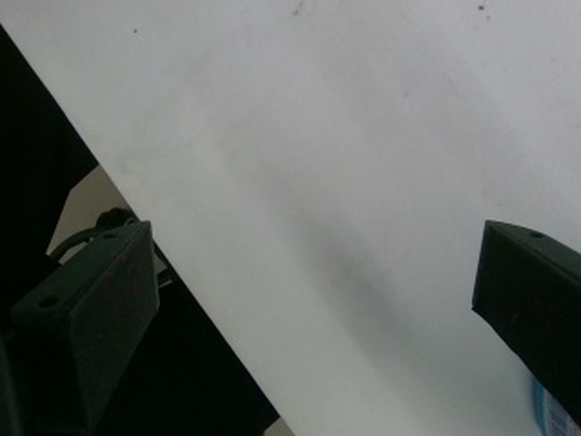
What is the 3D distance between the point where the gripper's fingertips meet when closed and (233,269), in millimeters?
91

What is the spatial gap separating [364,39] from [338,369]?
0.158 metres

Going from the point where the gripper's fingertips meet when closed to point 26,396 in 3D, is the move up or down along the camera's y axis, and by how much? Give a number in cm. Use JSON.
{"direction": "down", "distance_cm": 2.1}

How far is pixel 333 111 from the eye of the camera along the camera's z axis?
0.187 meters

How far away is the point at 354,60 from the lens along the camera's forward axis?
0.185 meters

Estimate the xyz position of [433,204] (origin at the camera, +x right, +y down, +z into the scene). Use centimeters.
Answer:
(6.6, -0.6, 18.6)

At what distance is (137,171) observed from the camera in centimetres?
19.6

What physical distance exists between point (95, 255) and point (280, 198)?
120 mm

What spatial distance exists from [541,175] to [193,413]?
11.50 inches

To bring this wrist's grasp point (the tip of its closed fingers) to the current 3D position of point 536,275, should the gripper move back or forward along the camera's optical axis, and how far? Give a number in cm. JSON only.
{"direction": "back", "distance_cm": 3.3}

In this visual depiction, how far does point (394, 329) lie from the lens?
0.191 metres

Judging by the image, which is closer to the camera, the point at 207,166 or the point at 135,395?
the point at 207,166

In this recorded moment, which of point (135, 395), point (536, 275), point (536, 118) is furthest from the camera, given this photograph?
point (135, 395)

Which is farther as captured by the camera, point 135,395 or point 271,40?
point 135,395

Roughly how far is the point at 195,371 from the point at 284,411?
0.145 meters

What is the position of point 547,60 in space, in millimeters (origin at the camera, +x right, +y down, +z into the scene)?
(115, -70, 178)

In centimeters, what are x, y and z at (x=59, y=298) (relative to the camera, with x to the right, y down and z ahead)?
(-3.7, 1.3, 6.2)

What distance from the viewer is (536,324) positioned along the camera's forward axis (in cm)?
8.0

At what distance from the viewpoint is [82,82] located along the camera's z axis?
195 millimetres

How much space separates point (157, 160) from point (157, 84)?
3.7 cm

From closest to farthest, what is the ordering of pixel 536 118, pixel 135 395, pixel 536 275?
pixel 536 275 < pixel 536 118 < pixel 135 395

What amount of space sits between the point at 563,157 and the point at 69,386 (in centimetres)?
20.4

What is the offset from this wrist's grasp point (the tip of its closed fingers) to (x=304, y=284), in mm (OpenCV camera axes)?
(0, 26, 80)

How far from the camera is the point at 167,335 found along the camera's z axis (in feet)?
1.064

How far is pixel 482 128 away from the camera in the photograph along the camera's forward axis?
0.596ft

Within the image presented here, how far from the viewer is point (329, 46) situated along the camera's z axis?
185 mm
